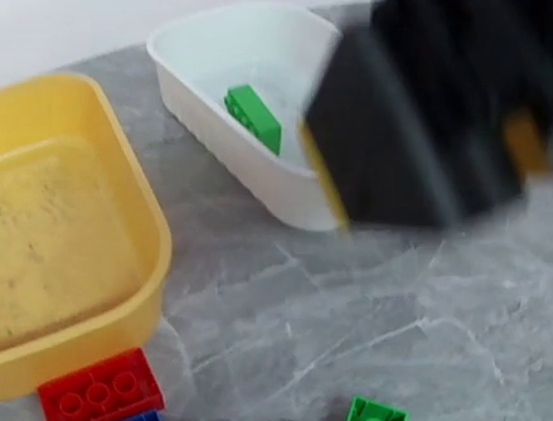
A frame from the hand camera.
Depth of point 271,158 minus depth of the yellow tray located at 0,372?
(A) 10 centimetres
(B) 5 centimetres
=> (A) 10 centimetres
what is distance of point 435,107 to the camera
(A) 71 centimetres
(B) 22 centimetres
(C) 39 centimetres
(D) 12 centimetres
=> (D) 12 centimetres
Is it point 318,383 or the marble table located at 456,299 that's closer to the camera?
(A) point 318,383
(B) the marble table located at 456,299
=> (A) point 318,383
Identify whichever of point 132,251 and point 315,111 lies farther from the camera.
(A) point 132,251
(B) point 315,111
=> (A) point 132,251
